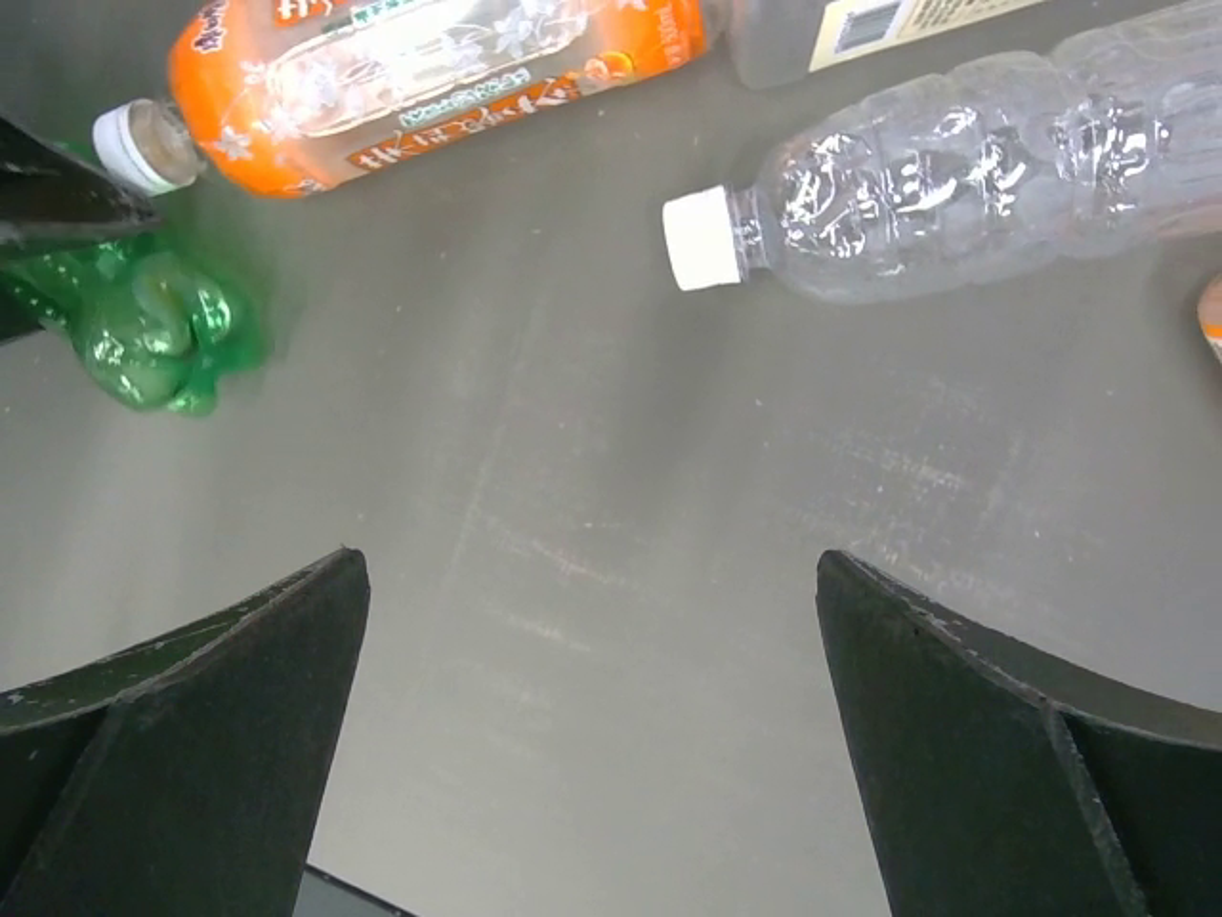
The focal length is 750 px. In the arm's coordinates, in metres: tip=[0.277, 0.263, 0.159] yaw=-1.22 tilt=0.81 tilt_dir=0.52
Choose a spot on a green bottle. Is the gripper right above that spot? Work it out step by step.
Green bottle: pixel (149, 323)
Where the gripper would land: (661, 489)
Error right in the image ≈ -0.175 m
Error up in the image ≈ 0.059 m
Image right, in the arm's axes = (cos(yaw), sin(yaw)) = (cos(-1.22), sin(-1.22)) = (0.344, -0.939)
Image up, in the arm's axes = (-sin(yaw), cos(yaw)) = (0.939, 0.344)
Move = error right × image right + error up × image up = -0.175 × (0.344, -0.939) + 0.059 × (0.939, 0.344) = (-0.005, 0.185) m
Goal = tip + move = (0.277, 0.263) + (-0.005, 0.185) = (0.272, 0.448) m
Length of the move = √((-0.005)² + 0.185²) = 0.185 m
Lined up (within 0.02 m)? 0.185 ≥ 0.02, so no
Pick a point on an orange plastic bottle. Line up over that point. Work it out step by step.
Orange plastic bottle: pixel (302, 96)
Where the gripper would land: (661, 489)
Error right in the image ≈ -0.108 m
Error up in the image ≈ 0.127 m
Image right, in the arm's axes = (cos(yaw), sin(yaw)) = (cos(-1.22), sin(-1.22)) = (0.344, -0.939)
Image up, in the arm's axes = (-sin(yaw), cos(yaw)) = (0.939, 0.344)
Move = error right × image right + error up × image up = -0.108 × (0.344, -0.939) + 0.127 × (0.939, 0.344) = (0.082, 0.145) m
Goal = tip + move = (0.277, 0.263) + (0.082, 0.145) = (0.359, 0.408) m
Length of the move = √(0.082² + 0.145²) = 0.167 m
Lined up before moving (within 0.02 m)? 0.167 ≥ 0.02, so no
